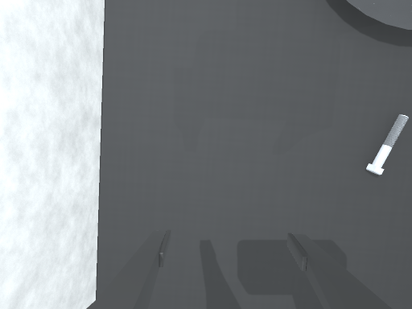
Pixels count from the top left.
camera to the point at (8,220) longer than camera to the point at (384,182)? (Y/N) Y.
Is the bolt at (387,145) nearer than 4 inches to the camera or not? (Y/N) N.
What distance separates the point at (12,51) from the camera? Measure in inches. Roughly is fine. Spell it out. Eighteen inches.
